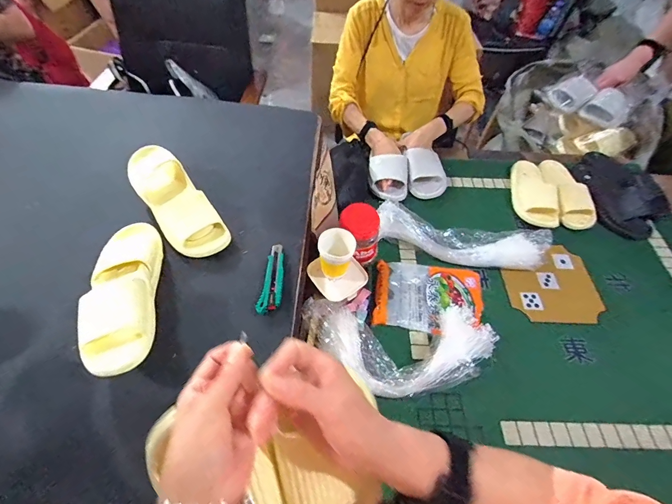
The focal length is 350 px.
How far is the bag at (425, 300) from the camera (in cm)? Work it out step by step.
Edge pixels: (375, 294), (483, 305)
True span across the view ≈ 24.6 cm
Span in the image = sqrt((483 - 375)^2 + (305 - 294)^2) = 109 px
Distance = focal length * true span / span in the image = 350 * 24.6 / 109 = 79.0 cm
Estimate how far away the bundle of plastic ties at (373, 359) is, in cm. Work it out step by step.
Edge pixels: (304, 328), (499, 338)
True span across the view ≈ 38.6 cm
Span in the image = sqrt((499 - 304)^2 + (338 - 328)^2) = 195 px
Distance = focal length * true span / span in the image = 350 * 38.6 / 195 = 69.3 cm
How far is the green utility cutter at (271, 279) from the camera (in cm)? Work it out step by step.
Edge pixels: (281, 245), (263, 314)
True span across the view ≈ 14.0 cm
Span in the image = sqrt((281 - 263)^2 + (314 - 245)^2) = 71 px
Distance = focal length * true span / span in the image = 350 * 14.0 / 71 = 69.0 cm
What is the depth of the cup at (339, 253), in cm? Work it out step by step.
Edge pixels: (336, 227), (336, 278)
True span across the view ≈ 10.6 cm
Span in the image = 278 - 227 = 51 px
Distance = focal length * true span / span in the image = 350 * 10.6 / 51 = 72.7 cm
